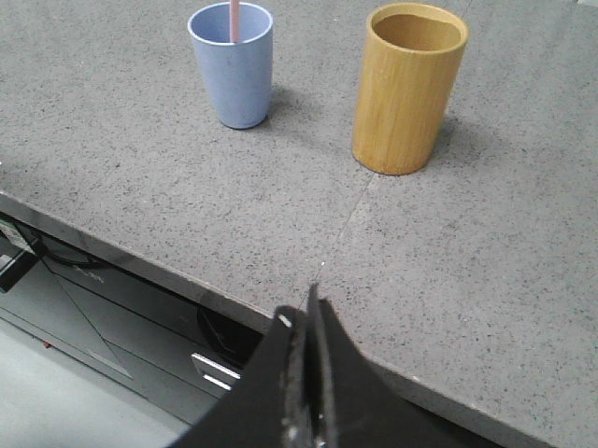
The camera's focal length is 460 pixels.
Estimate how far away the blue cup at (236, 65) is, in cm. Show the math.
Actual span ≈ 6.8 cm
Endpoints: (199, 65), (271, 65)
Span in pixels = 271 - 199 = 72 px
Depth = focal length * actual span / span in pixels = 460 * 6.8 / 72 = 43.4 cm
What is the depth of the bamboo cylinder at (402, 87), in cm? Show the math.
Actual span ≈ 7.7 cm
Endpoints: (360, 74), (447, 102)
Span in pixels = sqrt((447 - 360)^2 + (102 - 74)^2) = 91 px
Depth = focal length * actual span / span in pixels = 460 * 7.7 / 91 = 38.9 cm
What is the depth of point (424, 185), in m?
0.439
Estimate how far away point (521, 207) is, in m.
0.421
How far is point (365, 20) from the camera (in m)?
0.641
